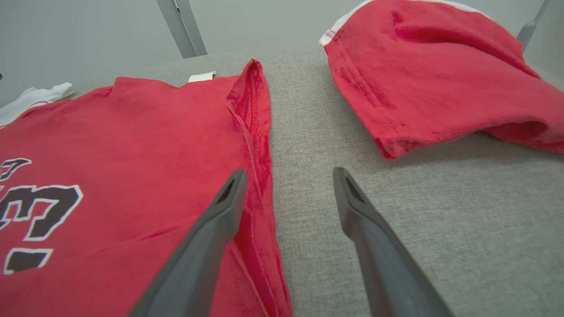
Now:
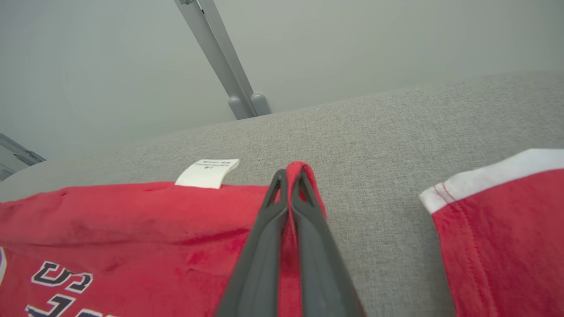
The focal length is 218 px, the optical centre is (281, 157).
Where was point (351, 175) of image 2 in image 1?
[282, 58]
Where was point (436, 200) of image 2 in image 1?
[326, 39]
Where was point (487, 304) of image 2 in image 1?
[345, 60]
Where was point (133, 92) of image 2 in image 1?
[89, 56]
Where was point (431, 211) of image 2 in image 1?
[324, 45]
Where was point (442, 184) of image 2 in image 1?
[329, 29]
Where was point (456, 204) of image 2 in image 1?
[336, 36]
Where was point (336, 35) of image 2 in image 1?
[282, 10]
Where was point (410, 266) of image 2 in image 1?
[314, 85]
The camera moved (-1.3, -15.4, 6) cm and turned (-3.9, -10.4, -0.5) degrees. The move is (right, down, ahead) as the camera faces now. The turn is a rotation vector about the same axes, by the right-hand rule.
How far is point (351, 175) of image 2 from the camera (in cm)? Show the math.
Match in image 1: (282, 58)
Lens distortion: small
With the camera's turn undone = (282, 58) rotated by (3.9, 10.4, 0.5) degrees = (324, 38)
Shift in y = 38 - 175 = -137 px
Pixels from centre = 38 - 157 = -119 px
Depth = (focal length · move down - pixels from centre · move ahead) / shift = (218 · (-15.4) - (-119) · 6) / (-137) = (-3357.2 - (-714)) / (-137) = -2643.2 / (-137) = 19.3 cm
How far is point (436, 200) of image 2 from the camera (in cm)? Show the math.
Match in image 1: (326, 39)
Lens distortion: small
With the camera's turn undone = (326, 39) rotated by (3.9, 10.4, 0.5) degrees = (374, 12)
Shift in y = 12 - 200 = -188 px
Pixels from centre = 12 - 157 = -145 px
Depth = (focal length · move down - pixels from centre · move ahead) / shift = (218 · (-15.4) - (-145) · 6) / (-188) = (-3357.2 - (-870)) / (-188) = -2487.2 / (-188) = 13.2 cm
